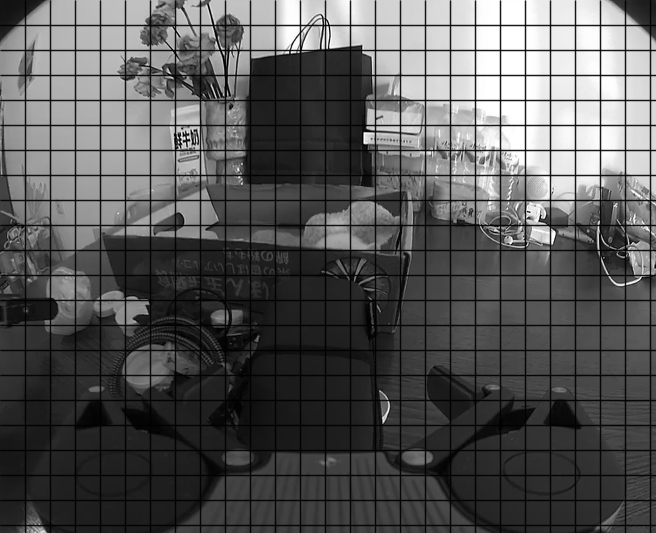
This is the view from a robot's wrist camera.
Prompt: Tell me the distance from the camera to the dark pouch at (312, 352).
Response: about 167 millimetres

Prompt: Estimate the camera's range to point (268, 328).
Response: about 183 millimetres

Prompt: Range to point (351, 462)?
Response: about 54 millimetres

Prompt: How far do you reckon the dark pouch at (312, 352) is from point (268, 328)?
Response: about 34 millimetres

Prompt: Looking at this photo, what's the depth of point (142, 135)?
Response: about 766 millimetres

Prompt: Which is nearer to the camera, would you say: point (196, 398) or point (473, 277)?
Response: point (196, 398)

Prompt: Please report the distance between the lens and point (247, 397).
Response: about 153 millimetres

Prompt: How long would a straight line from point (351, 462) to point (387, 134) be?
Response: about 521 millimetres

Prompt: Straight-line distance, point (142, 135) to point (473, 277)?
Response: about 1033 millimetres

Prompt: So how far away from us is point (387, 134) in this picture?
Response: about 463 millimetres

